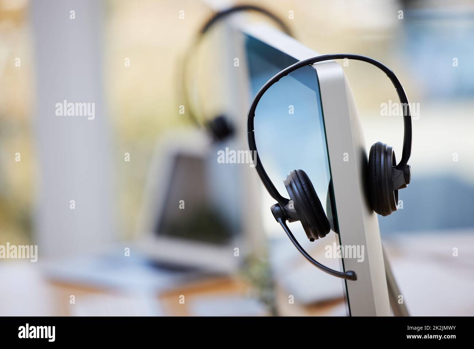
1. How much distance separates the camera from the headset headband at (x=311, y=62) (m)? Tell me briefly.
It's roughly 0.483 meters from the lens.
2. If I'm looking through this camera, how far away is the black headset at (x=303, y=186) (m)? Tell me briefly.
The depth is 0.499 meters.
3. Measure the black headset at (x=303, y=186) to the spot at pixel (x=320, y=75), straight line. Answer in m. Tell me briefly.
About 0.093 meters apart.
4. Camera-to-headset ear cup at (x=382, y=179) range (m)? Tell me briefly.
The depth is 0.501 meters.
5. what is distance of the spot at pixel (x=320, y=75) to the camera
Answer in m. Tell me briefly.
Roughly 0.468 meters from the viewpoint.
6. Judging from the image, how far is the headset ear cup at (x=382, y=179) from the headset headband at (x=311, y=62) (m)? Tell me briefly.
It's about 0.115 meters.
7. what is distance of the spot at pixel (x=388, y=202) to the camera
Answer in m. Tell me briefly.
Maybe 0.505 meters.
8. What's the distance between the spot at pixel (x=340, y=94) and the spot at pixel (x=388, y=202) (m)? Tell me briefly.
Looks like 0.106 meters.
